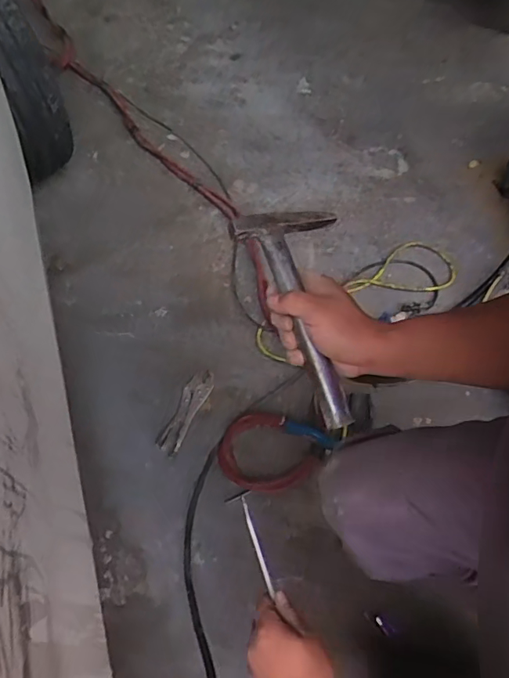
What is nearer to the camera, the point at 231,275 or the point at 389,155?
the point at 231,275

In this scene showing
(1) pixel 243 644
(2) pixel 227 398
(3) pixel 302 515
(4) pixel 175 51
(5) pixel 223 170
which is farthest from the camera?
(4) pixel 175 51

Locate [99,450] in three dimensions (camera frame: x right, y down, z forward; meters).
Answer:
(-0.312, 0.224, 1.001)

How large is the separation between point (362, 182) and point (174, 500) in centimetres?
105.2

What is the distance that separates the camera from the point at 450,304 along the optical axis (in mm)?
1259

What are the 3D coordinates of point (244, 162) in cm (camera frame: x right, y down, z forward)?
(-3.1, -56.5, 159.6)

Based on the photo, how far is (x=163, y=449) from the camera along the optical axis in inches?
40.95

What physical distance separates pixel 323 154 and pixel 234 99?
1.318 ft

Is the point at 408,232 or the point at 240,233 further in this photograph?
the point at 408,232

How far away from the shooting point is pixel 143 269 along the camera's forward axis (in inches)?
49.93

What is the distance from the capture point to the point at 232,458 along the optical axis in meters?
1.00

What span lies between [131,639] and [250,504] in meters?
0.30

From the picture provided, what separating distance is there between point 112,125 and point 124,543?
1188mm

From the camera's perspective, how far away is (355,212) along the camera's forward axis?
1.43m

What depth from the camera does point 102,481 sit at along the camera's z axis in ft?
3.24

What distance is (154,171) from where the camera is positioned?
4.858ft

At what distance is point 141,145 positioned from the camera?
60.41 inches

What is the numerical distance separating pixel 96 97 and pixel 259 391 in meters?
1.25

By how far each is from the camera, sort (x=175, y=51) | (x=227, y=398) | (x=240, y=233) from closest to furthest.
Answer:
(x=240, y=233)
(x=227, y=398)
(x=175, y=51)

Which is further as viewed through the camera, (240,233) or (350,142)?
(350,142)

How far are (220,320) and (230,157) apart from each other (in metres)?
0.64

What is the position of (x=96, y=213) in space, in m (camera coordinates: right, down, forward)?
(-0.420, -0.334, 1.327)

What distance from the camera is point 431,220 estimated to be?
141.2 cm
